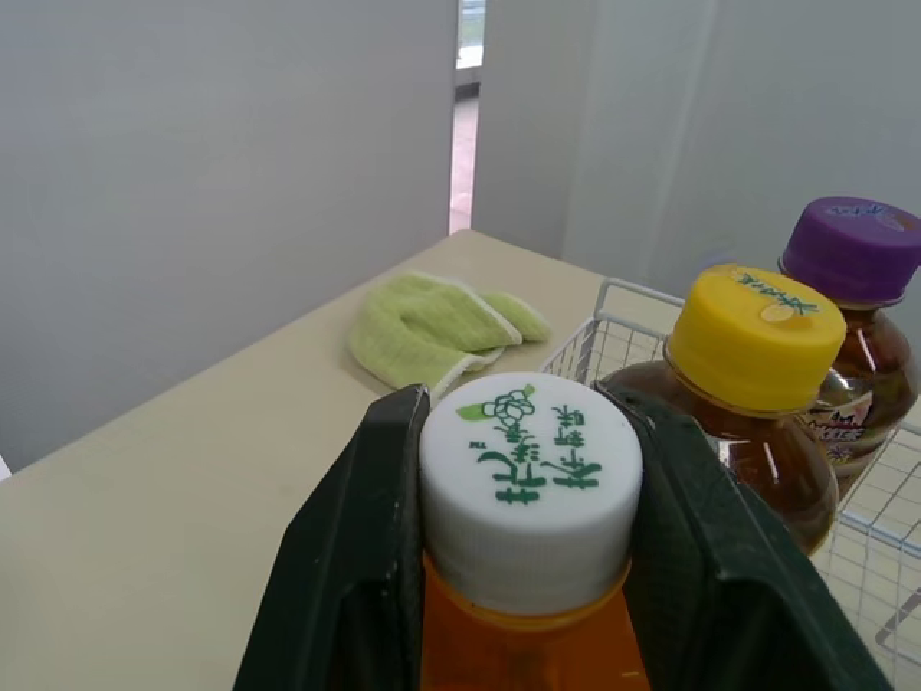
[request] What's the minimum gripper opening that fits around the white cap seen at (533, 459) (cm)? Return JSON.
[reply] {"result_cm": 2.7}
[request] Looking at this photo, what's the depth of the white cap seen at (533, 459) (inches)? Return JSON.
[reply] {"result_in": 2.9}
